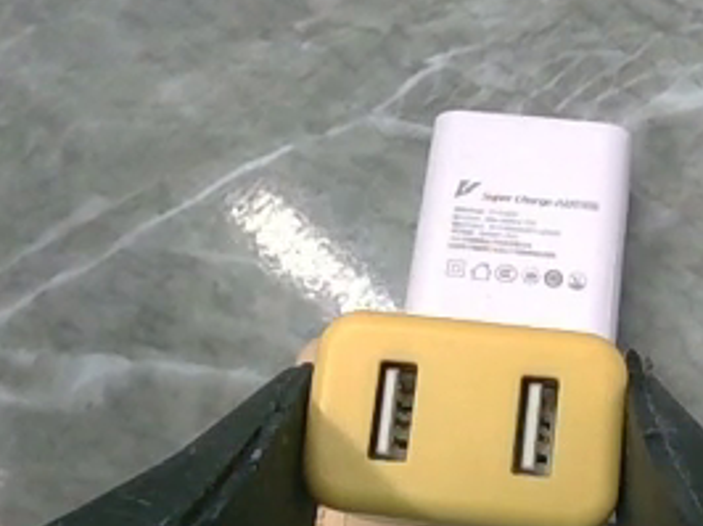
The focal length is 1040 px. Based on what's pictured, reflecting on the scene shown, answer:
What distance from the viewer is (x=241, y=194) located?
0.892ft

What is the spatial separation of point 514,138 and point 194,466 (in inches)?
5.43

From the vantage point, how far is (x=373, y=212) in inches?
10.36

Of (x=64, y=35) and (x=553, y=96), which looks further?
(x=64, y=35)

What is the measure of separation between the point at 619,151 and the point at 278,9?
0.111 metres

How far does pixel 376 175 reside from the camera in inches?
10.48

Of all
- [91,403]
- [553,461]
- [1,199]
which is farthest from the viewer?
[1,199]

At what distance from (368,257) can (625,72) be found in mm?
82

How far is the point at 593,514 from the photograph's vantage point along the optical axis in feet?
0.403

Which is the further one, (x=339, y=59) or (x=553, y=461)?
(x=339, y=59)

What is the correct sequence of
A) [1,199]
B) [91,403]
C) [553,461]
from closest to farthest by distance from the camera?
[553,461], [91,403], [1,199]

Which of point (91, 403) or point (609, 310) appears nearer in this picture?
point (609, 310)

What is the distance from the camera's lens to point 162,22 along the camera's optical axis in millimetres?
294

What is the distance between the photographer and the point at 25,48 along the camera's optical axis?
0.300m

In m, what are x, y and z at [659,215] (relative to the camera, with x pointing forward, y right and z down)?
(0.248, 0.076, -0.012)

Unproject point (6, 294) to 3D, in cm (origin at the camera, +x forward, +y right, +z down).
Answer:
(27.5, -8.5, 0.8)

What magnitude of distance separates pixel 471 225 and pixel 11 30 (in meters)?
0.154

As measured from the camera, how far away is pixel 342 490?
129 mm

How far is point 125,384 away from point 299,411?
0.447 feet

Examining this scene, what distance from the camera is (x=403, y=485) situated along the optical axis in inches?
5.00

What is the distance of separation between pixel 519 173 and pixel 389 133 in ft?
0.178

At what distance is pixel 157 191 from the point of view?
277mm

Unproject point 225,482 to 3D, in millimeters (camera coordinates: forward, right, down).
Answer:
(105, -12, 22)
